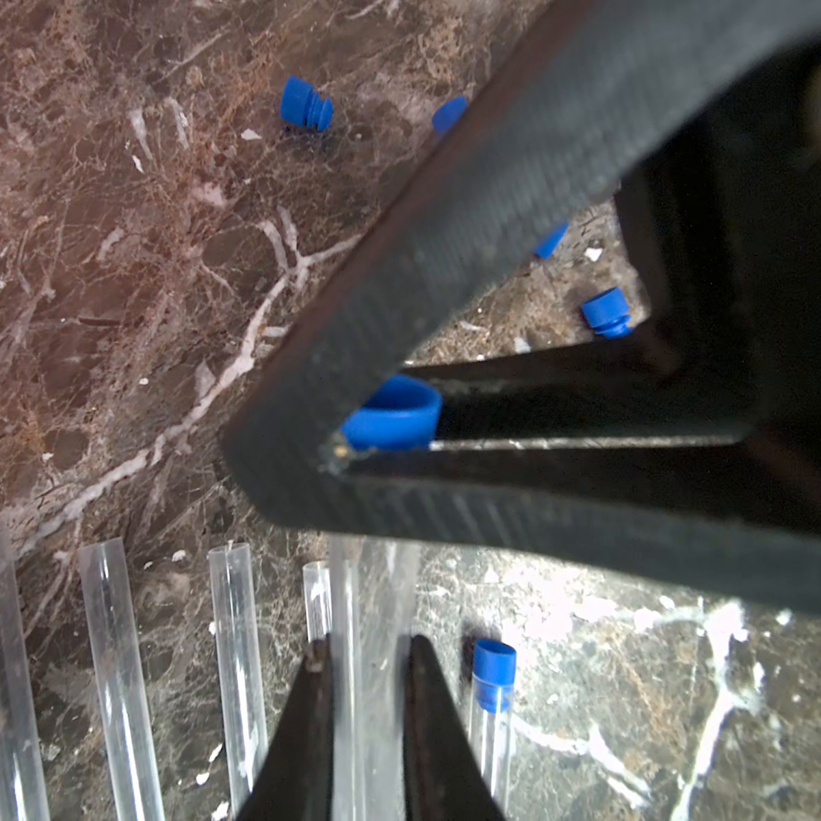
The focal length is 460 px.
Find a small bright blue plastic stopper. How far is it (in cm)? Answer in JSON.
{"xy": [494, 657], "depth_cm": 16.9}
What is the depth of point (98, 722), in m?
0.171
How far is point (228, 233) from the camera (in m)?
0.191
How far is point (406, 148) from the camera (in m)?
0.197
